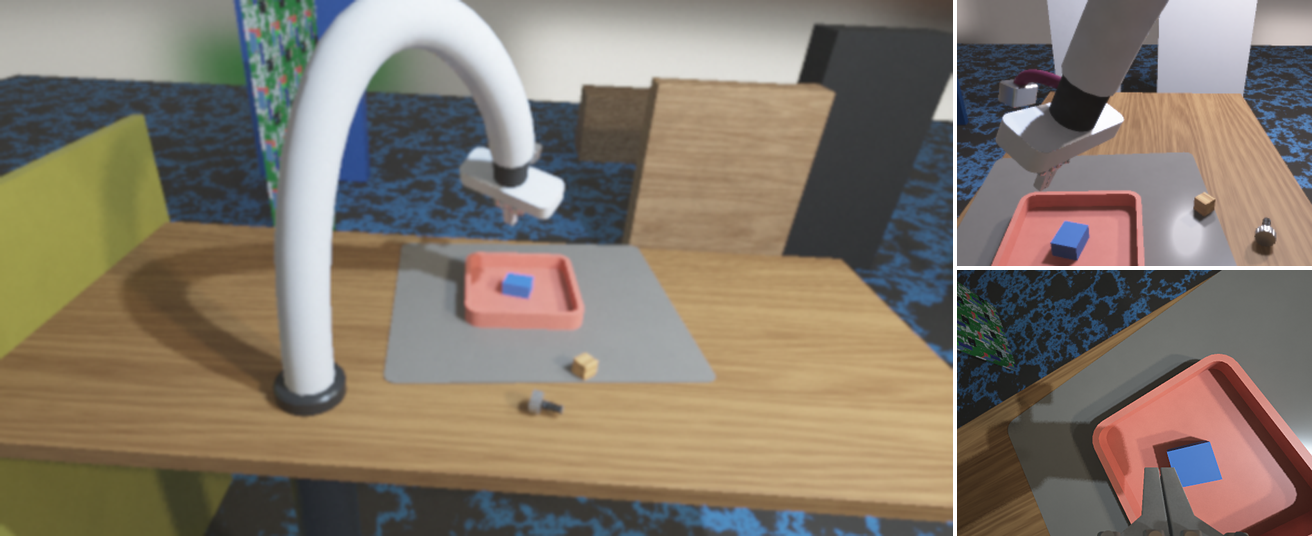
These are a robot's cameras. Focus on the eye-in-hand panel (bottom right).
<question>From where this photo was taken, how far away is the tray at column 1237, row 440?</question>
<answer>19.2 cm, roughly.</answer>
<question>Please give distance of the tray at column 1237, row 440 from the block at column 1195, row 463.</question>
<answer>That's roughly 5.9 cm.</answer>
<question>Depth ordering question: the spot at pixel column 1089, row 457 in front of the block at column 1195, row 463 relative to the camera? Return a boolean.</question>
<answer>False</answer>
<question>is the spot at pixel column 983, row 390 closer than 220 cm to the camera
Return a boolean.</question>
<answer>True</answer>
